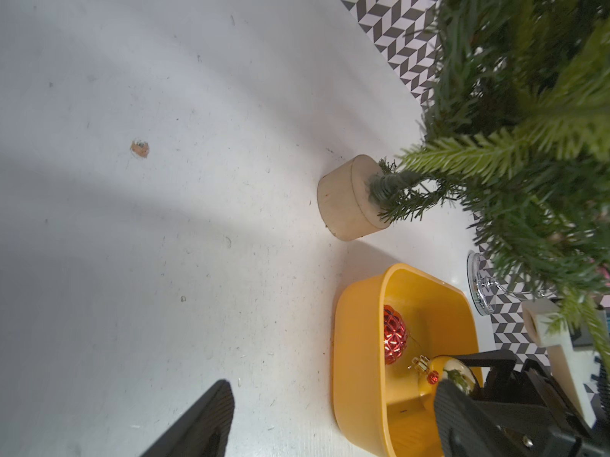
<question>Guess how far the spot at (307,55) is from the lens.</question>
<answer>around 0.34 m</answer>
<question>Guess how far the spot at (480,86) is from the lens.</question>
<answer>around 0.13 m</answer>
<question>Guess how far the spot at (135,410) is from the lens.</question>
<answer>around 0.14 m</answer>
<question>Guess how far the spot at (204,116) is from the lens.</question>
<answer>around 0.21 m</answer>
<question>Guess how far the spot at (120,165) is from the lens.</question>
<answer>around 0.16 m</answer>
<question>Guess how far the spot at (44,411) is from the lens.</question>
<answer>around 0.12 m</answer>
